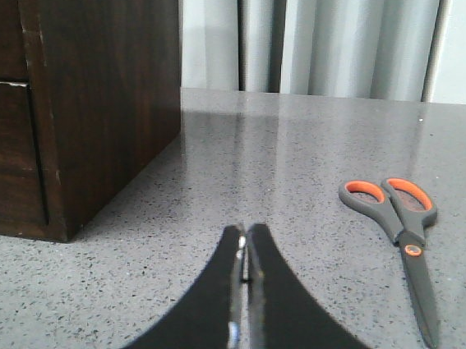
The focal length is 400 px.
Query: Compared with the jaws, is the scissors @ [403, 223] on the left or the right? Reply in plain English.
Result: In this image, the scissors @ [403, 223] sit on the gripper's right.
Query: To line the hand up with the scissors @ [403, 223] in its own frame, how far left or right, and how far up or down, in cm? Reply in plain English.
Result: The sideways and vertical offset from the gripper's axis to the scissors @ [403, 223] is 12.2 cm right and 9.8 cm down.
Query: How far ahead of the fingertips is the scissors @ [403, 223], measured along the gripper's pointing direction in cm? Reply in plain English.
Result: Depth-wise, along the approach, the scissors @ [403, 223] lie in front of the fingers by 17.2 cm.
